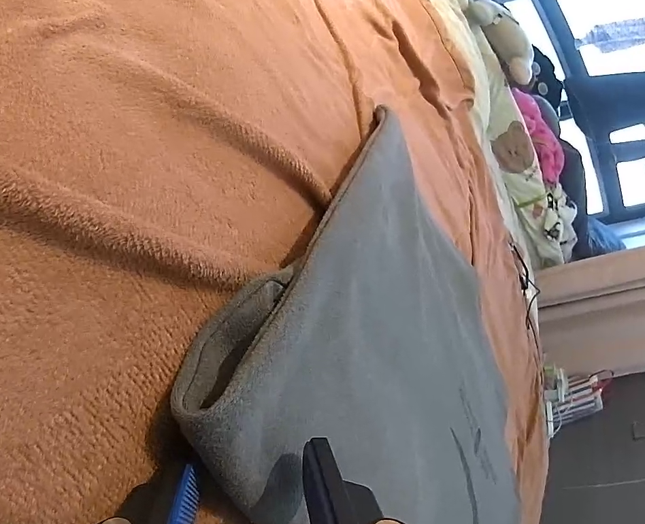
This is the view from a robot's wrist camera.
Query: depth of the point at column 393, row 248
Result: The camera is 25.4 centimetres from the point at column 393, row 248.
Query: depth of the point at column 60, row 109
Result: The camera is 9.6 centimetres from the point at column 60, row 109.
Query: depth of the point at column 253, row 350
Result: The camera is 12.2 centimetres from the point at column 253, row 350.
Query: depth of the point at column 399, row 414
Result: The camera is 20.8 centimetres from the point at column 399, row 414.
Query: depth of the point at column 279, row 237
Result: The camera is 16.9 centimetres from the point at column 279, row 237.
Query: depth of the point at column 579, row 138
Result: The camera is 207.9 centimetres from the point at column 579, row 138.
